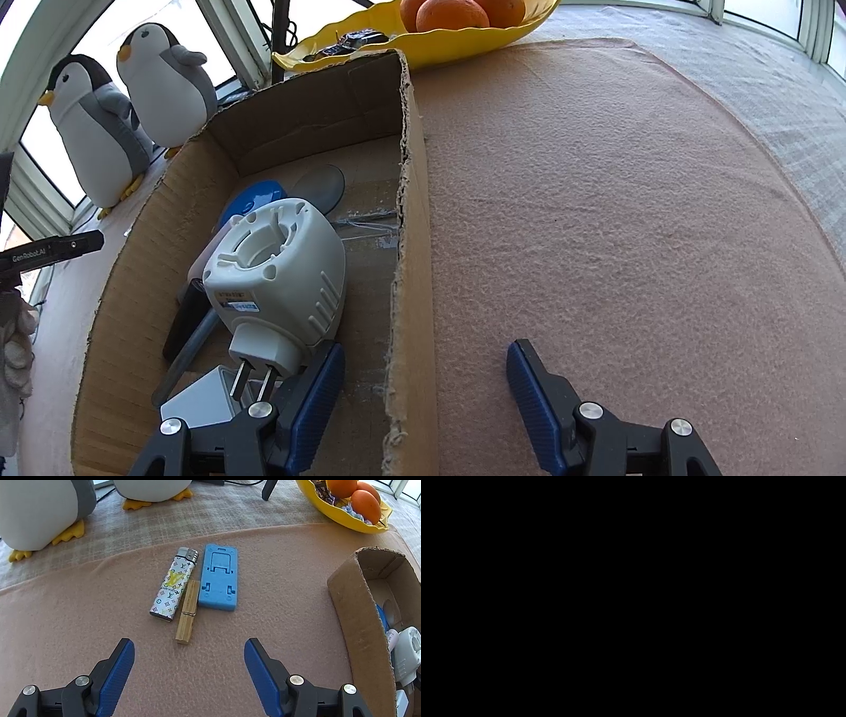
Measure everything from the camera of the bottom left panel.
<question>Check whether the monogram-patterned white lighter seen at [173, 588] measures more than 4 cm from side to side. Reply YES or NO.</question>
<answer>NO.</answer>
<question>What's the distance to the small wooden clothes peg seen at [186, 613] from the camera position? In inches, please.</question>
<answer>~7 in.</answer>
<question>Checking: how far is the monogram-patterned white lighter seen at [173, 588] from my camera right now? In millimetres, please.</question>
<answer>~186 mm.</answer>
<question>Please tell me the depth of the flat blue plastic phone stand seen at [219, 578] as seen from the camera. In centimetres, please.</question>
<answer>~20 cm.</answer>
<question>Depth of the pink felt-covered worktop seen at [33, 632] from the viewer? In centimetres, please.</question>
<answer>~17 cm.</answer>
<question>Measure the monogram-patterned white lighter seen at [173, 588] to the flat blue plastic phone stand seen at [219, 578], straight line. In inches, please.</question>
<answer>~2 in.</answer>
